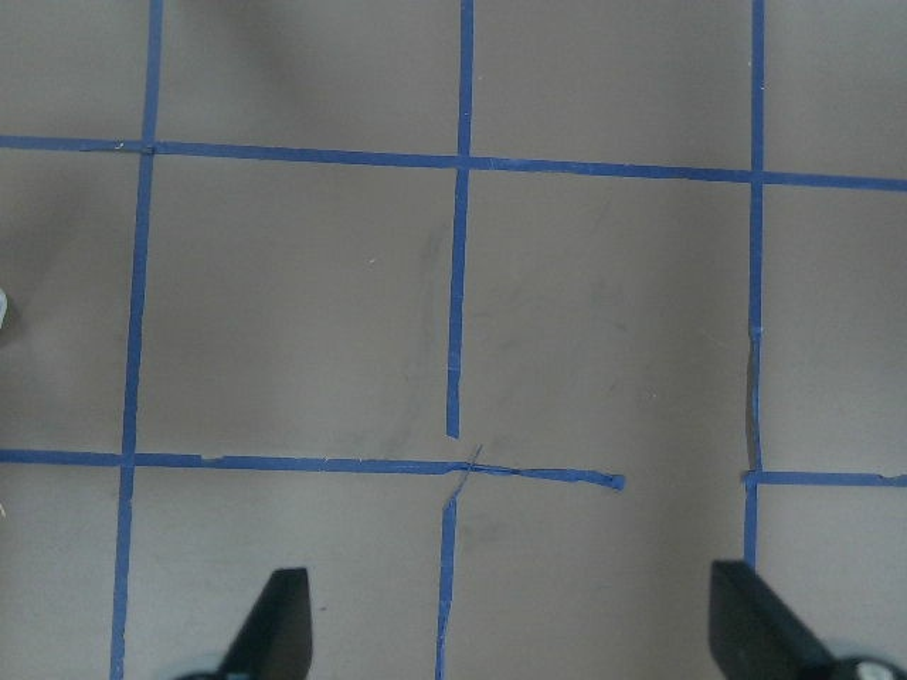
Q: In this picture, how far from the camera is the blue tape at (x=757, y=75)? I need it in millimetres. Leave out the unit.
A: 526
